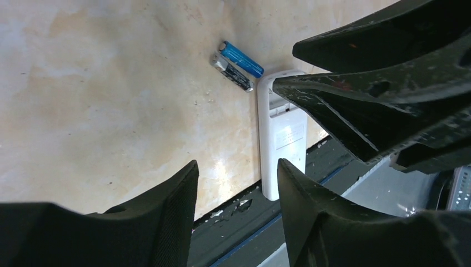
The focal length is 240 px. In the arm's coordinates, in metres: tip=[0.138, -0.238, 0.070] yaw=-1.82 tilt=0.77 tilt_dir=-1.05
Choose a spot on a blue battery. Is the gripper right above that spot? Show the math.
Blue battery: at (229, 51)
Where the gripper would land: (196, 135)
Gap right in the picture: about 0.025 m
Gap up in the picture: about 0.065 m
Picture right, in the arm's axes = (cos(yaw), sin(yaw)) = (cos(-1.82), sin(-1.82)) = (-0.247, -0.969)
Picture up, in the arm's axes = (-sin(yaw), cos(yaw)) = (0.969, -0.247)
Move = gap right * picture right + gap up * picture up = 0.025 * (-0.247, -0.969) + 0.065 * (0.969, -0.247) = (0.057, -0.040) m
Goal = tip + move = (0.138, -0.238) + (0.057, -0.040) = (0.195, -0.278) m
Distance to move = sqrt(0.057^2 + (-0.040)^2) = 0.070 m
Lined up (within 0.02 m)? 0.070 >= 0.02, so no
